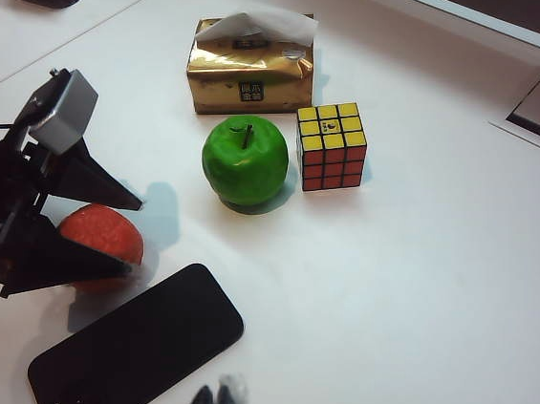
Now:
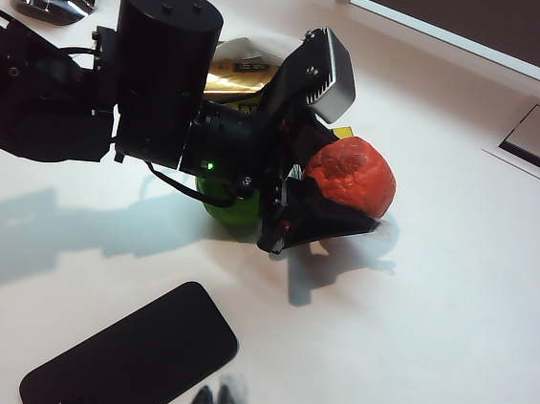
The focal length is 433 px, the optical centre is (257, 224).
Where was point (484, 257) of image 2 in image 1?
[492, 232]
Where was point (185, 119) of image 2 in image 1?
moved
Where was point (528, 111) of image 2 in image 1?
[536, 82]
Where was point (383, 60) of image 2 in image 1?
[386, 34]
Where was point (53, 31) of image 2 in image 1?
[50, 14]
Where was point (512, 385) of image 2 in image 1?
[522, 360]
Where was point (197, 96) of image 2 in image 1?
moved
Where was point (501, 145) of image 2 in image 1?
[508, 118]
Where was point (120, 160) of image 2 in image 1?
moved
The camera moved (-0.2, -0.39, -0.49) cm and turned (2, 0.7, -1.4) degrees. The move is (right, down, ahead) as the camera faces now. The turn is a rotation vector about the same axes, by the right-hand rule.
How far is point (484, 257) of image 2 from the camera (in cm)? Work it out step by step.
Same point in image 1: (492, 232)
Lens distortion: small
With the camera's turn undone = (492, 232) rotated by (-2, -0.7, 1.4) degrees = (485, 253)
Shift in y = 253 - 257 = -4 px, too small to triangulate
Depth by eye ≈ 39.7 cm
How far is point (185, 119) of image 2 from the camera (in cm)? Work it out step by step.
Same point in image 1: it moved, so can't triangulate
Depth by eye ≈ 30.0 cm
